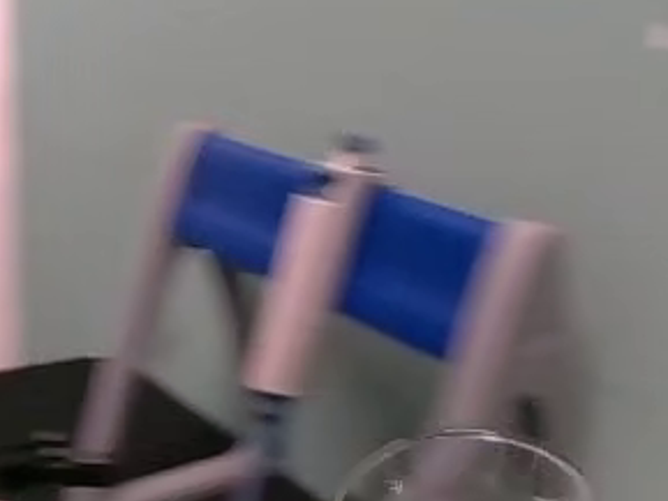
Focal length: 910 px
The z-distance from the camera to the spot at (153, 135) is 83.6 cm.
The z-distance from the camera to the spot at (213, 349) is 79.2 cm.
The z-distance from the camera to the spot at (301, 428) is 69.8 cm.
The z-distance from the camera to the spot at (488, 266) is 39.8 cm.
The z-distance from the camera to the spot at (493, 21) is 51.3 cm.
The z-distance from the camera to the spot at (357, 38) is 60.7 cm.
